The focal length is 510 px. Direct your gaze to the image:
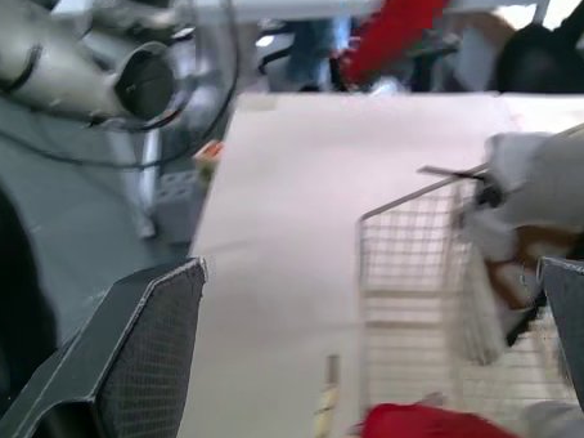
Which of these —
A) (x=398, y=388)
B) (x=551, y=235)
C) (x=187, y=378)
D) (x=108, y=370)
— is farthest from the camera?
(x=398, y=388)

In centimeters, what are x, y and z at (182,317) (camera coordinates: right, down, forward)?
(-2.0, 1.7, 9.0)

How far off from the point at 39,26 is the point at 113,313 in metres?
0.383

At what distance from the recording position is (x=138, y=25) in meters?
0.418

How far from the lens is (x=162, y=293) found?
0.083m

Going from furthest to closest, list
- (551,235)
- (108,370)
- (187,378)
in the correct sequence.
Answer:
(551,235) > (187,378) > (108,370)

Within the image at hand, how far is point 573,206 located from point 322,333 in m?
0.238

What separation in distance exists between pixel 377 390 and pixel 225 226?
243 mm

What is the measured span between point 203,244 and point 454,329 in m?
0.255

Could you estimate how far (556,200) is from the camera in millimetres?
227

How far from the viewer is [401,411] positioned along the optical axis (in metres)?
0.146

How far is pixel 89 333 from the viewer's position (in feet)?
0.228

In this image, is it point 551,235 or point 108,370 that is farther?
point 551,235

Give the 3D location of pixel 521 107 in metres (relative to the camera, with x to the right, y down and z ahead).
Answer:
(0.323, -0.159, 0.691)

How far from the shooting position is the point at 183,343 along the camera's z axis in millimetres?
89

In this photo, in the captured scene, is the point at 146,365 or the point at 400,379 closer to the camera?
the point at 146,365

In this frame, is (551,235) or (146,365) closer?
(146,365)

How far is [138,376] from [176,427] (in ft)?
0.060

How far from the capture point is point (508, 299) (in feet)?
0.892

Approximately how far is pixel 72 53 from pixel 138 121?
72 mm

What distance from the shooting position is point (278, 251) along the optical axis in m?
0.492

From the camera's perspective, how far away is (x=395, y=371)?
14.86 inches

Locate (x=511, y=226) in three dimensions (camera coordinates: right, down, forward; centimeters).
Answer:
(10.8, 0.3, 24.0)
